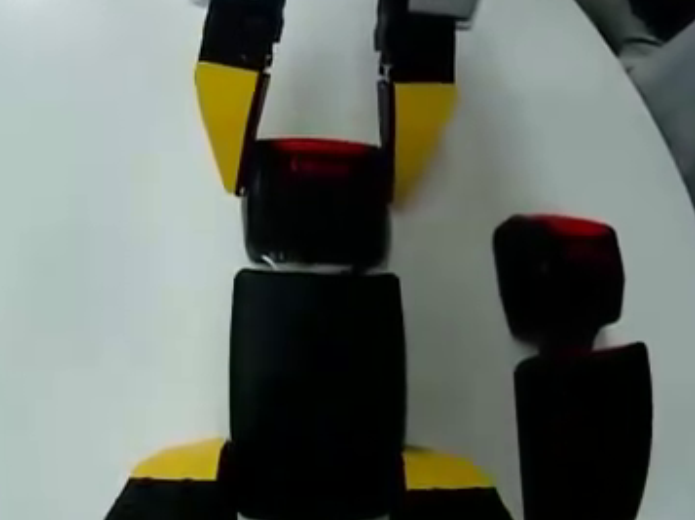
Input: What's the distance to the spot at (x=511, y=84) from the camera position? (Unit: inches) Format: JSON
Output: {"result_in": 8.5}
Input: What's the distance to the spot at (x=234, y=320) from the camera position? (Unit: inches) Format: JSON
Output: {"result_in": 4.5}
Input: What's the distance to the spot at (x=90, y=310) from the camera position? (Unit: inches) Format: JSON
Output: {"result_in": 5.3}
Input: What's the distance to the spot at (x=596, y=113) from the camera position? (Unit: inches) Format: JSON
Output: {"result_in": 8.7}
